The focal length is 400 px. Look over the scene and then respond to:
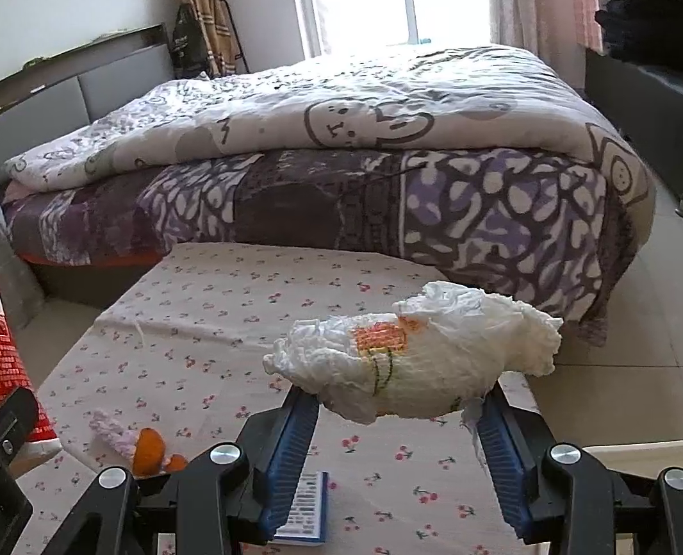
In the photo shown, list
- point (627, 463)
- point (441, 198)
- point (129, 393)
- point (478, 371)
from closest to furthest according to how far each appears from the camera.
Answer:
1. point (478, 371)
2. point (627, 463)
3. point (129, 393)
4. point (441, 198)

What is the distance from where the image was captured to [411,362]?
96mm

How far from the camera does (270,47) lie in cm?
237.2

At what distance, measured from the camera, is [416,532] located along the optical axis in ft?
0.742

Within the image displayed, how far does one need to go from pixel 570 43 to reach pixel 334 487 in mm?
2428

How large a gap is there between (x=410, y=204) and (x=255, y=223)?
232 mm

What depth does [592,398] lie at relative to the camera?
1.706 ft

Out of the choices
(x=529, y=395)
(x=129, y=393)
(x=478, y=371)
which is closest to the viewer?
(x=478, y=371)

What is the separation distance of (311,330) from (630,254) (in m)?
0.536

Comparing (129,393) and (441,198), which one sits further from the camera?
(441,198)

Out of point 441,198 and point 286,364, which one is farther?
point 441,198

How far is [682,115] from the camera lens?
2.311 ft

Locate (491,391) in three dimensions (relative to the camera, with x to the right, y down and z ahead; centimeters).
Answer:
(3.9, 3.0, 9.5)

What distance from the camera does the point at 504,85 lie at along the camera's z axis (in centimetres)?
55.2

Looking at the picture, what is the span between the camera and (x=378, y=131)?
1.772 feet

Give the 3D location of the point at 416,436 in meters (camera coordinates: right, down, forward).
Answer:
(0.057, 0.125, 0.289)

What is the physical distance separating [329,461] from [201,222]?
0.467 meters

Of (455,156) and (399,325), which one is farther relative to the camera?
(455,156)

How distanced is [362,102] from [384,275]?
0.965ft

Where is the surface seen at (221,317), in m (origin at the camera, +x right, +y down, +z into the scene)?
(-0.142, 0.046, 0.449)

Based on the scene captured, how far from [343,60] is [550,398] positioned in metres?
1.488

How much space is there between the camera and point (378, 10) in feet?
6.817

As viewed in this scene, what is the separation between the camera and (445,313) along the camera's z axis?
10.1 centimetres
